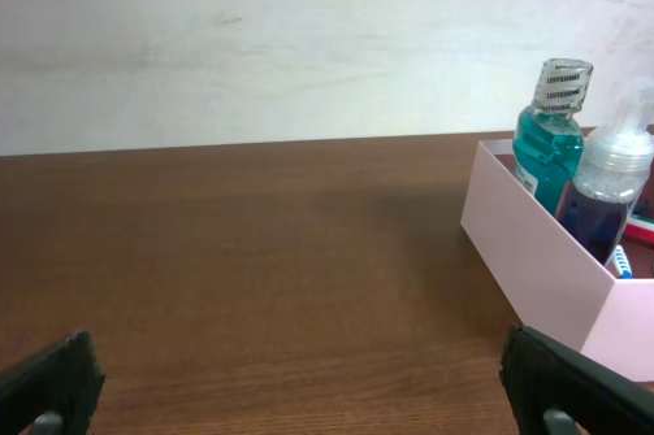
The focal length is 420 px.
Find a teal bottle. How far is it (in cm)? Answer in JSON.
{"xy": [548, 143], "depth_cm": 30.1}
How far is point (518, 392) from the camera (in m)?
0.089
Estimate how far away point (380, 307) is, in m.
0.337
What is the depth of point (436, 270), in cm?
37.3
